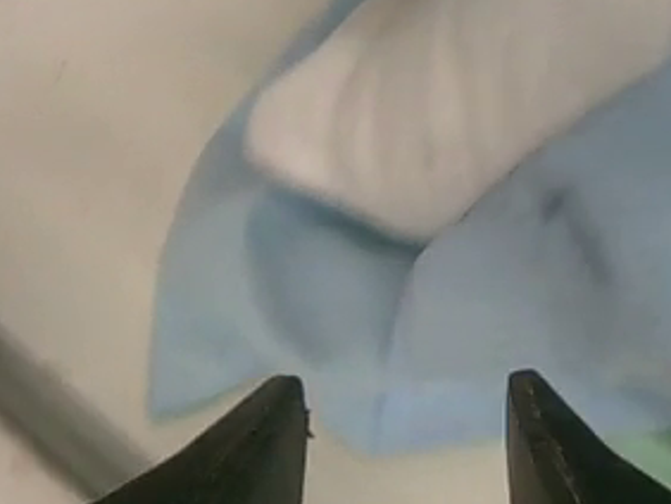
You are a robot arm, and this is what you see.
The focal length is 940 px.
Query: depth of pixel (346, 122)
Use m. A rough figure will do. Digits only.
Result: 0.27
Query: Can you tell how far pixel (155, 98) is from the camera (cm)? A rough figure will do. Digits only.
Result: 44
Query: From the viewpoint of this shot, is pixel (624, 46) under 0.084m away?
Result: No.
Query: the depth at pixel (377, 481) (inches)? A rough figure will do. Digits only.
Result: 15
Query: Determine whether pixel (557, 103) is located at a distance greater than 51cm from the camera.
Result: No.
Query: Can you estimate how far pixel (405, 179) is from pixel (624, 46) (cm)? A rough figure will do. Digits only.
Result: 8
